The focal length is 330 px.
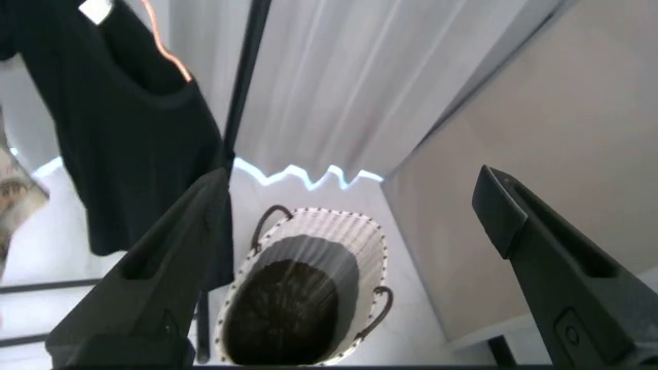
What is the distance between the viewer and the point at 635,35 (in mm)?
854

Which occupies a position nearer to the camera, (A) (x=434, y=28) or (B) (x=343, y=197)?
(A) (x=434, y=28)

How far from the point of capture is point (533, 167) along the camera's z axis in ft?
3.484

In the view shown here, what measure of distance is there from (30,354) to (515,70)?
1684mm

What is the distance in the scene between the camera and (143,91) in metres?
0.327

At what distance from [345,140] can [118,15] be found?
1142mm

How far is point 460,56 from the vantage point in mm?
1123

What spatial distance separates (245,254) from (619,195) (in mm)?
1162

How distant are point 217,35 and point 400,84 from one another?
2.086 feet

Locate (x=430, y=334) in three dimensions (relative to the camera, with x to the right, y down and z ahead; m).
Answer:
(0.410, 0.597, 1.317)

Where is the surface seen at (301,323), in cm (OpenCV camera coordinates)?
(-8.7, 47.9, 114.6)

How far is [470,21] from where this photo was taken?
1.017 meters

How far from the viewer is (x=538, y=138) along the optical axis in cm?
105.1

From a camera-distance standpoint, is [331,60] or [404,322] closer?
[331,60]

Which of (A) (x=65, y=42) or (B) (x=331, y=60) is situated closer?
(A) (x=65, y=42)

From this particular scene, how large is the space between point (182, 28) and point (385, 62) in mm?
614

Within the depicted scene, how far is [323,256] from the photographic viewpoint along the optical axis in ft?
3.654

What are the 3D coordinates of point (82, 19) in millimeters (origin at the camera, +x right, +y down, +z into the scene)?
(-239, -162, 322)

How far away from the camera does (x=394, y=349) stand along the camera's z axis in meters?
1.232

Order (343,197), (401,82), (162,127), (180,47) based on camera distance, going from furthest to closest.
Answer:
(343,197) → (401,82) → (180,47) → (162,127)

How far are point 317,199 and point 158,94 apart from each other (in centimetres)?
119.8

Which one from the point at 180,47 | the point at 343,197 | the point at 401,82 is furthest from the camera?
the point at 343,197

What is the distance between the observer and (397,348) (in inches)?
48.64
